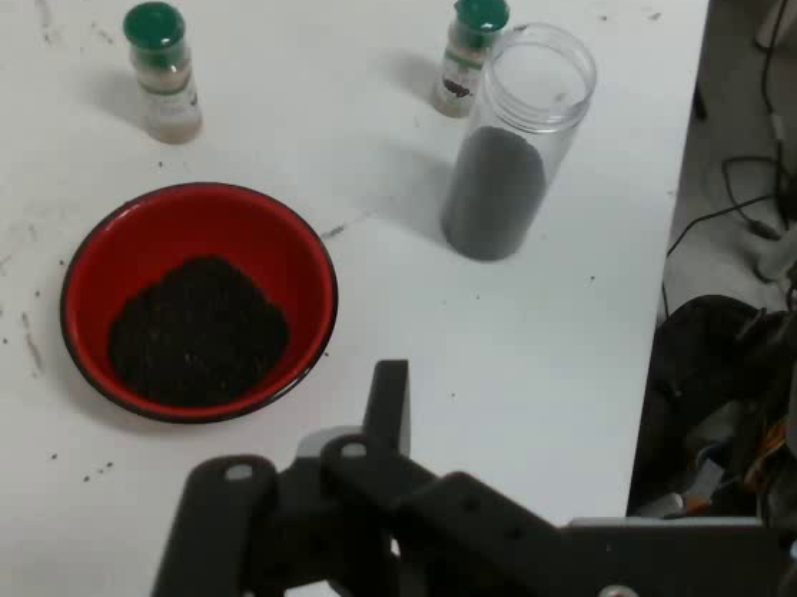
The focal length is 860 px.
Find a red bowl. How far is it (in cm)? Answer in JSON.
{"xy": [166, 226], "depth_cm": 54.7}
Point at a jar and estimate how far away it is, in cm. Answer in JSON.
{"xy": [533, 102], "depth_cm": 46.2}
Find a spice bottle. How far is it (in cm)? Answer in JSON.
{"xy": [153, 23], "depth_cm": 53.4}
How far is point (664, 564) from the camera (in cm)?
11.1
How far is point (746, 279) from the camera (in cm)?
128.9
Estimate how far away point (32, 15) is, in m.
0.643
